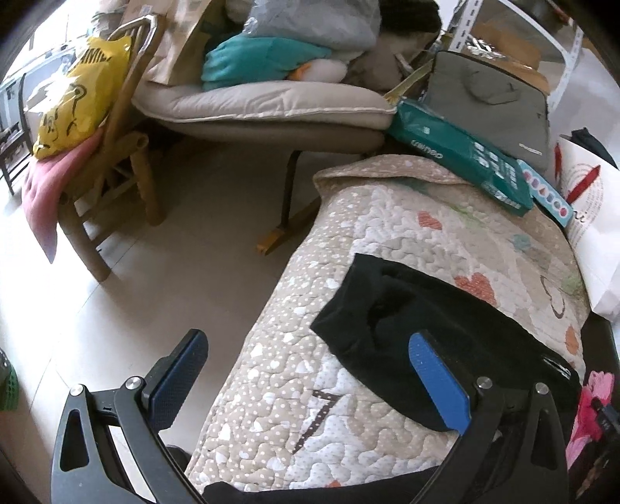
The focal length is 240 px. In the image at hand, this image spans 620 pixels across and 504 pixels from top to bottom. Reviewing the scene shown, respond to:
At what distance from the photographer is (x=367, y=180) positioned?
1.158 feet

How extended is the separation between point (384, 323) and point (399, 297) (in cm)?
3.0

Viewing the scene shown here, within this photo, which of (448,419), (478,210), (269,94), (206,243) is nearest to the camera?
(448,419)

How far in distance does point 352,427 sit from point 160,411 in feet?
0.55

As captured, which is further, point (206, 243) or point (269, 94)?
point (206, 243)

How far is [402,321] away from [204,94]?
461 millimetres

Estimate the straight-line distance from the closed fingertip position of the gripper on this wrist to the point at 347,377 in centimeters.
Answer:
10.6

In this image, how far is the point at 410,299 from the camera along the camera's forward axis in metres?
0.21

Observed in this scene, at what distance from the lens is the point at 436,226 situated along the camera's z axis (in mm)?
319

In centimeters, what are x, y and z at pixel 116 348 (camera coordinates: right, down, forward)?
(-47.7, 21.8, 41.8)

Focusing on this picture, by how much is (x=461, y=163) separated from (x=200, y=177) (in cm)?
80.6

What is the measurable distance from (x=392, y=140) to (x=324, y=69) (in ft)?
0.66

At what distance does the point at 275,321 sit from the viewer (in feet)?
0.82

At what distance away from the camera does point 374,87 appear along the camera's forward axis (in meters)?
0.48

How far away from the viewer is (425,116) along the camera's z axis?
0.34 meters

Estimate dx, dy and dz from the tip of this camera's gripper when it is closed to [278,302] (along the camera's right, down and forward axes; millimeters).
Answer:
(-35, 13, 141)

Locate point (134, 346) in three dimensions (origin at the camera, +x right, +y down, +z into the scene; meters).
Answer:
(-0.424, 0.207, 0.437)

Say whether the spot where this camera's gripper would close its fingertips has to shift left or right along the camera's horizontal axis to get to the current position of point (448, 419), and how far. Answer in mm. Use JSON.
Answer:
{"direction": "right", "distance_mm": 51}

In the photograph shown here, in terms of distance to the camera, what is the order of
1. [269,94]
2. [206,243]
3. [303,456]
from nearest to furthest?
[303,456] → [269,94] → [206,243]

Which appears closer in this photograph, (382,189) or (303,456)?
(303,456)

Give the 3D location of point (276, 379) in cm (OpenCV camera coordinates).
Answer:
(-3.1, 11.1, 20.4)

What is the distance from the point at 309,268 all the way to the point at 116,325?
1.792ft

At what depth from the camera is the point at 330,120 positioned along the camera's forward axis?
0.31 m

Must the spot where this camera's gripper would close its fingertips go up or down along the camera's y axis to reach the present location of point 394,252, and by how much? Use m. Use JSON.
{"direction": "up", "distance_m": 0.045}

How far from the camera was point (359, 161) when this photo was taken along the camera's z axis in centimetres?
36.6

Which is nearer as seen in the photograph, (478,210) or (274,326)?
(274,326)

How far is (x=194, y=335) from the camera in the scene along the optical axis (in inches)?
3.76
